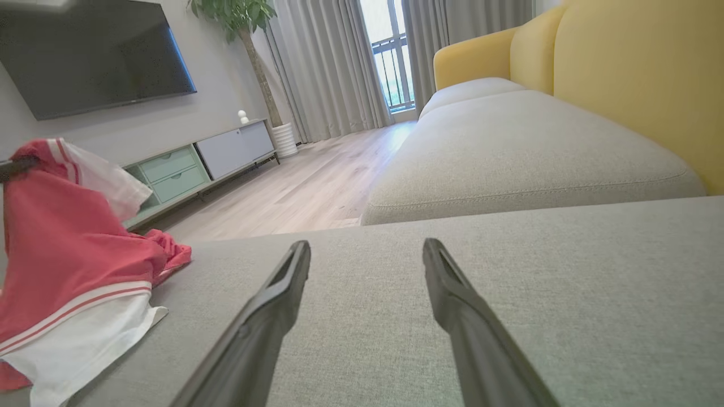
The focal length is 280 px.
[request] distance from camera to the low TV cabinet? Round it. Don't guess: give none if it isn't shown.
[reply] Along the camera's viewing axis, the low TV cabinet is 2.1 m out.
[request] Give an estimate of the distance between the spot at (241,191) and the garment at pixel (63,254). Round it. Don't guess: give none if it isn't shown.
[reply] Straight-line distance, the spot at (241,191) to the garment at pixel (63,254): 2.2 m.
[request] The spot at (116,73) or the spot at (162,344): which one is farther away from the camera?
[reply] Of the spot at (116,73) and the spot at (162,344), the more remote from the camera is the spot at (116,73).
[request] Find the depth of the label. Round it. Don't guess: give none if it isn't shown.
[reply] none
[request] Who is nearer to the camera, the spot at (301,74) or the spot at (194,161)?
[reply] Checking the spot at (301,74) against the spot at (194,161), the one with less depth is the spot at (194,161).
